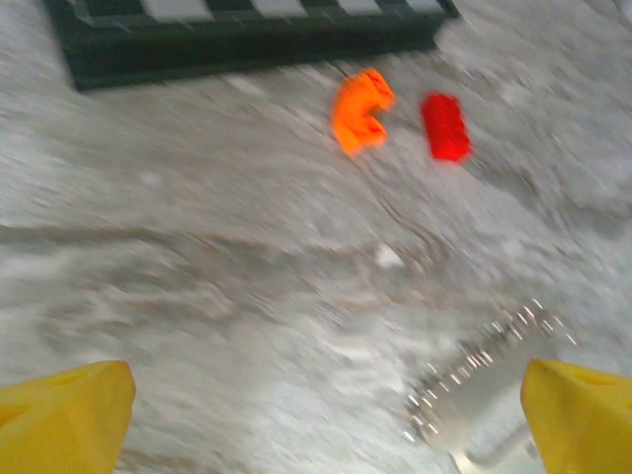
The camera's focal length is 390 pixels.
Robot self-check: advance 200mm in gripper direction; still short of the red block seen at (448, 140)?
yes

Would the gripper have to move left or right to meet the red block seen at (448, 140)?
right

